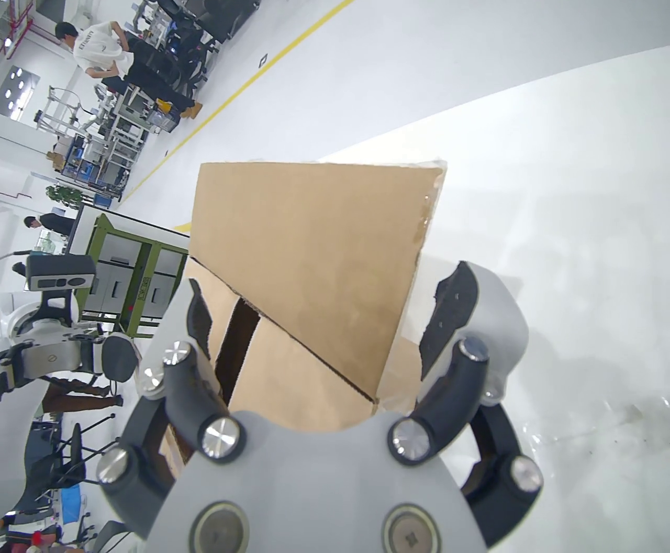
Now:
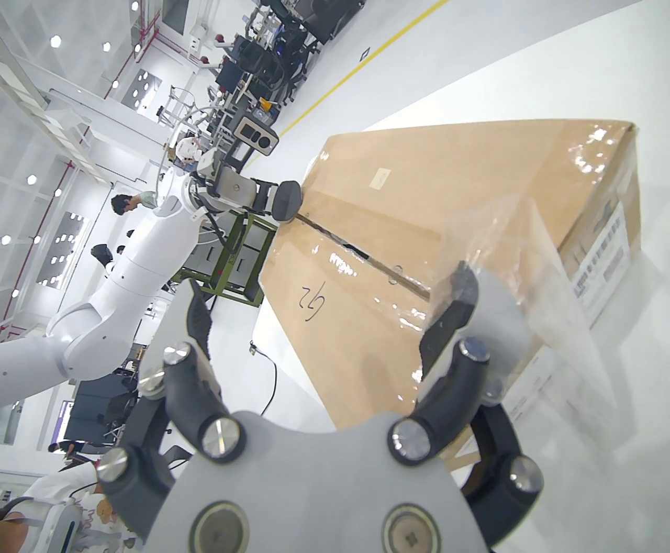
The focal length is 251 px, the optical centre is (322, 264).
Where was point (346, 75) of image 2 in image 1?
[250, 79]
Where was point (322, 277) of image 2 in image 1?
hidden
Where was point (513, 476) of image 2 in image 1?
on the gripper
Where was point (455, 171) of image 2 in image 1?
[261, 369]
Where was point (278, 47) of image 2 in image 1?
[172, 44]
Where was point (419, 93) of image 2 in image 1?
[320, 107]
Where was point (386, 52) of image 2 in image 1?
[287, 59]
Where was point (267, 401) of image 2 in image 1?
hidden
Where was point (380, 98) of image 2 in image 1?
[285, 108]
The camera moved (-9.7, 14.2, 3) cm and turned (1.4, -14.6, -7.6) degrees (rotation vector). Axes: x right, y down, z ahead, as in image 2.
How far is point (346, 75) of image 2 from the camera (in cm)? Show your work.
In image 1: (250, 79)
Lens distortion: too large to triangulate
Estimated depth: about 252.5 cm
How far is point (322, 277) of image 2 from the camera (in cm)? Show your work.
In image 1: hidden, so can't triangulate
Estimated depth: about 25.1 cm
